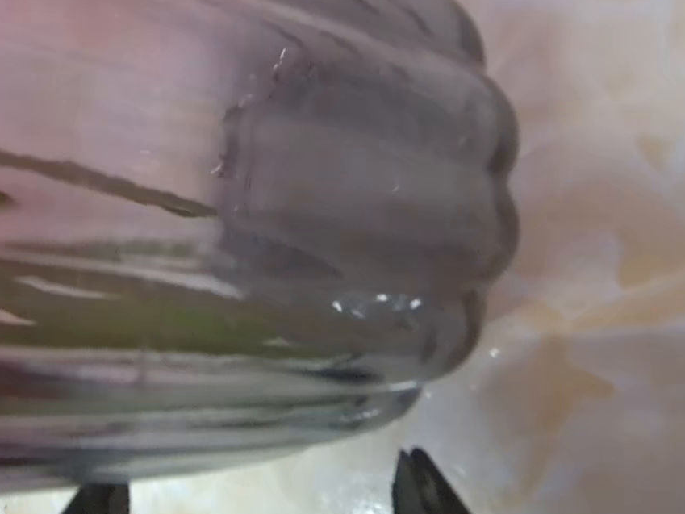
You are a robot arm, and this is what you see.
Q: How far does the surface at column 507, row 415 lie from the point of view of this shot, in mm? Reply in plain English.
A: The distance between the lens and the surface at column 507, row 415 is 119 mm.
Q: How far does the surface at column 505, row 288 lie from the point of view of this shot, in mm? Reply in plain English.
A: The distance between the lens and the surface at column 505, row 288 is 119 mm.
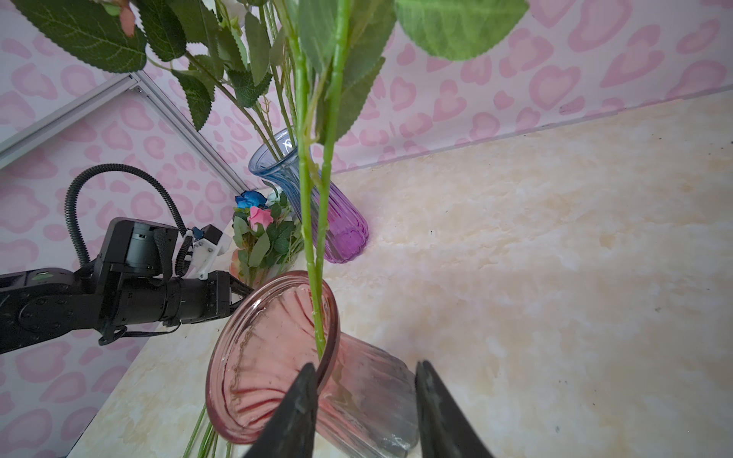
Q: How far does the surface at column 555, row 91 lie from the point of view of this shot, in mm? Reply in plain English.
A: The distance between the lens and the surface at column 555, row 91 is 457 mm.
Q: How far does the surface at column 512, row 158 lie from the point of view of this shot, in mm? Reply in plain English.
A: The distance between the lens and the surface at column 512, row 158 is 463 mm.
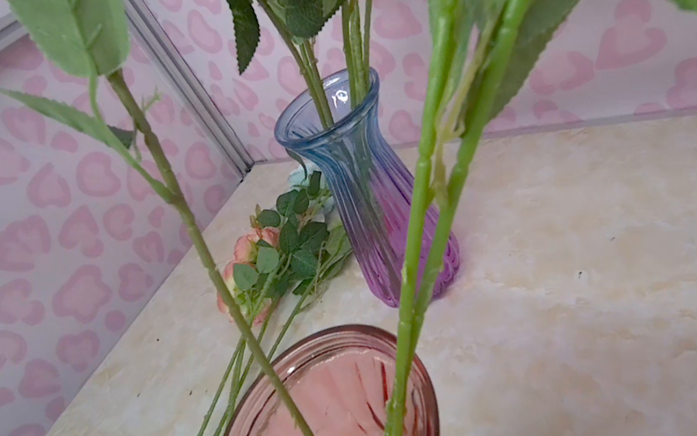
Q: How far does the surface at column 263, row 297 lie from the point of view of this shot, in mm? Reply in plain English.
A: The distance between the lens and the surface at column 263, row 297 is 571 mm.
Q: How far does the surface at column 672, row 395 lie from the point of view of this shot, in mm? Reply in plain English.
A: The distance between the lens and the surface at column 672, row 395 is 316 mm.
